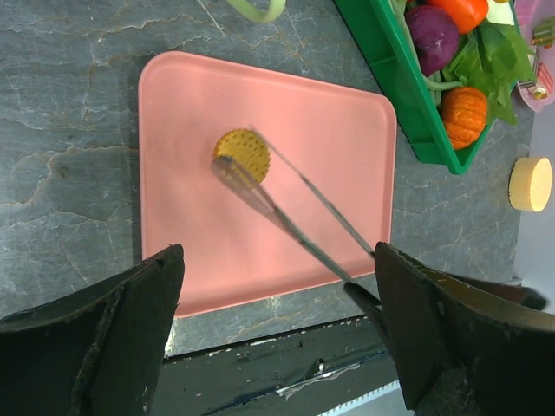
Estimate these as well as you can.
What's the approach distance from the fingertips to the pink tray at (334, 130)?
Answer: approximately 233mm
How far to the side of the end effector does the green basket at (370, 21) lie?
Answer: 95mm right
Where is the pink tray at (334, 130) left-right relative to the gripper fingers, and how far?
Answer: 61mm right
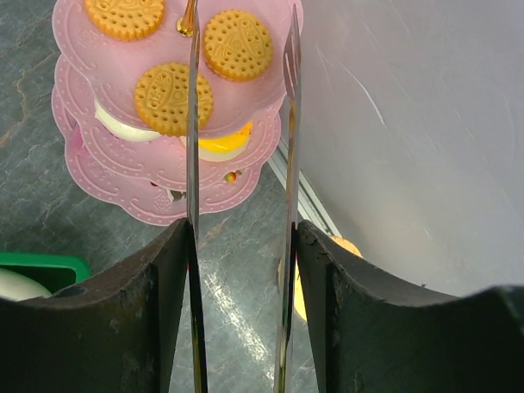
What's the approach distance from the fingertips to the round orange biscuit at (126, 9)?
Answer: approximately 135mm
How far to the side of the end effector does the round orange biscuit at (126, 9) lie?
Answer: 70mm left
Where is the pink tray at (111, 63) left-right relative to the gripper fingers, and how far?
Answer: 81mm left
